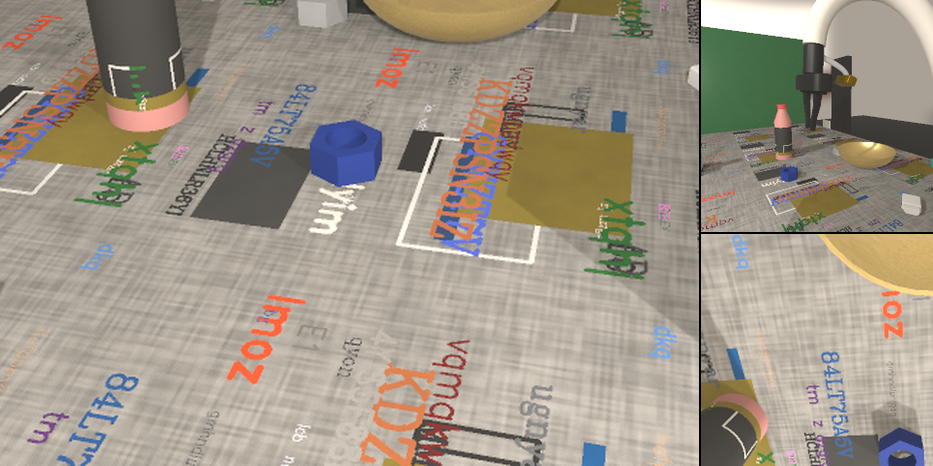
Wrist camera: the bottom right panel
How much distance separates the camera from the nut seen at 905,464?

24.4 cm

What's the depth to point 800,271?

22.4 cm

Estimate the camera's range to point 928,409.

23.2 cm

